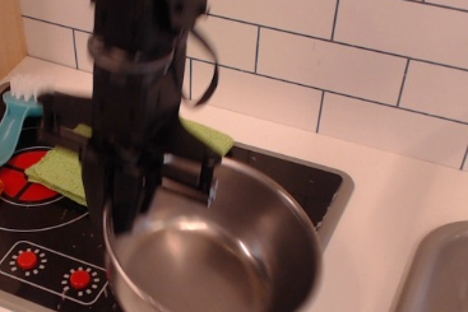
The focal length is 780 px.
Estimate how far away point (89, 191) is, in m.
0.41
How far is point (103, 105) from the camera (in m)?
0.38
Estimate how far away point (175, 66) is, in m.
0.39
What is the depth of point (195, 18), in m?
0.36
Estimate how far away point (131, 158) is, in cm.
40.0
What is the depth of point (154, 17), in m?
0.34
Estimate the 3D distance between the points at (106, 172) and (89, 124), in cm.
3.2
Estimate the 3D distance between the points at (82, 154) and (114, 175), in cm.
2.9
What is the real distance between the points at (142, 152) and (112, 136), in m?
0.02
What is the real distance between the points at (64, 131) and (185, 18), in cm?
9.8
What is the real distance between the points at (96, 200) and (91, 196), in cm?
0.3
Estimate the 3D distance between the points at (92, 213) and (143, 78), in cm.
9.6
